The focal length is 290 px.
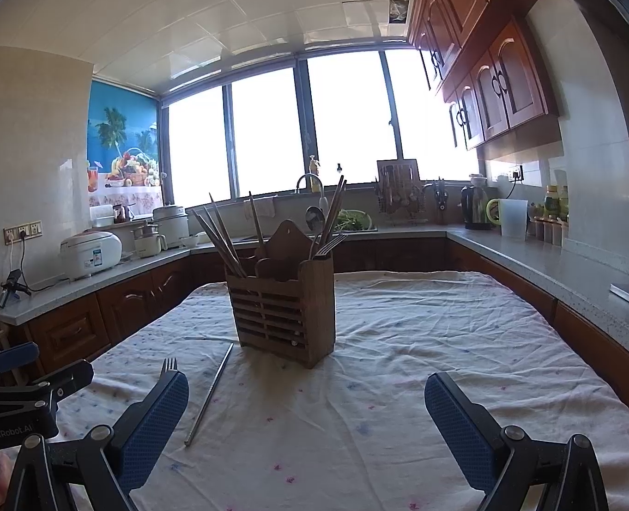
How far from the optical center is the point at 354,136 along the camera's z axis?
2014mm

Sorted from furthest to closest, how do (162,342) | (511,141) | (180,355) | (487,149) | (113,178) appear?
(113,178)
(487,149)
(511,141)
(162,342)
(180,355)

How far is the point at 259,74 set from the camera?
2022mm

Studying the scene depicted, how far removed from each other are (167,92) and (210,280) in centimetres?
200.7

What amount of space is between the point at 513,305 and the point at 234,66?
2.59m

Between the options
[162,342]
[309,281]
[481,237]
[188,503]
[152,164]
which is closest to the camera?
[188,503]

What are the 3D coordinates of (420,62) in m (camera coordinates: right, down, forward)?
(0.803, -1.495, 1.688)

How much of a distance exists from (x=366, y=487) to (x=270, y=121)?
7.798 feet

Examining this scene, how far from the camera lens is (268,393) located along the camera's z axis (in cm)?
29.4

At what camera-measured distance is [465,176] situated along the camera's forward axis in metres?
1.86

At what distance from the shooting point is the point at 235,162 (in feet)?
7.34

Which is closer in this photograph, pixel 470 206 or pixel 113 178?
pixel 470 206

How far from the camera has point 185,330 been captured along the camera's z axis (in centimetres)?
49.4

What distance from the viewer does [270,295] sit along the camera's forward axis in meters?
0.37

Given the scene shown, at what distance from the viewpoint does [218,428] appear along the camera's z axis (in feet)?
0.77

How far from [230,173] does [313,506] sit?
2.38 metres

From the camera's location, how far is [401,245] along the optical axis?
1.36 m

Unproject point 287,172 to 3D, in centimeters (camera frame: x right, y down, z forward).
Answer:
(-20.3, -65.5, 217.1)

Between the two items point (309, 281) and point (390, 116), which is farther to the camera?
point (390, 116)

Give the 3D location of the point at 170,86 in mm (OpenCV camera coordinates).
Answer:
(-1327, -1656, 2103)

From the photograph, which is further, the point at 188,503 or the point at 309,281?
the point at 309,281

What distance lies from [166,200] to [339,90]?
1764 mm

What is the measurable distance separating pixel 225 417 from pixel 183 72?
8.785 ft
